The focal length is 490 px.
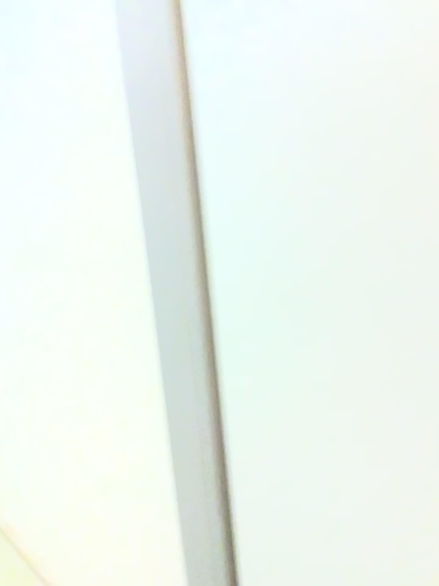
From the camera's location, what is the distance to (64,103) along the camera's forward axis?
3.17ft

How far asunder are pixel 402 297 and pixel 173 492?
67 cm

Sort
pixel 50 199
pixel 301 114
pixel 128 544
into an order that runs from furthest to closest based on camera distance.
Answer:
pixel 128 544 > pixel 50 199 > pixel 301 114

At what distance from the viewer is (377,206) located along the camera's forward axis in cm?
30

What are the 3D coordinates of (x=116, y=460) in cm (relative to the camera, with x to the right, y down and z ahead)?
(-24, 41, 115)

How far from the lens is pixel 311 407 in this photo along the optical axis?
0.44m

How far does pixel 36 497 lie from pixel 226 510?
3.78 ft

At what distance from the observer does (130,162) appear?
0.72m

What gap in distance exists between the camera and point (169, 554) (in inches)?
43.3

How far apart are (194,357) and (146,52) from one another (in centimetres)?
43

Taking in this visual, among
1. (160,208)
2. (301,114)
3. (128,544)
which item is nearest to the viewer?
(301,114)

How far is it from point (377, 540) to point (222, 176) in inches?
15.0

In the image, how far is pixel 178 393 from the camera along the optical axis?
0.77 metres

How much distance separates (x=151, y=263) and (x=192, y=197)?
18cm

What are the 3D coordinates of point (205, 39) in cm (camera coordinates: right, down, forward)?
(-1, -26, 51)

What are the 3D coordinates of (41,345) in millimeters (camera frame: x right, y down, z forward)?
(-473, 158, 1297)

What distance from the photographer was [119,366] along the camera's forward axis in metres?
1.04

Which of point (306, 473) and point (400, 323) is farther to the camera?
point (306, 473)

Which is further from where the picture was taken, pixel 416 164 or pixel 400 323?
pixel 400 323

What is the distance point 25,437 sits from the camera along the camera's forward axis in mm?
1572

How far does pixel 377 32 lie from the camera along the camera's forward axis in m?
0.28

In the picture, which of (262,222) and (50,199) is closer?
(262,222)

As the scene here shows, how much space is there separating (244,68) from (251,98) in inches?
1.1
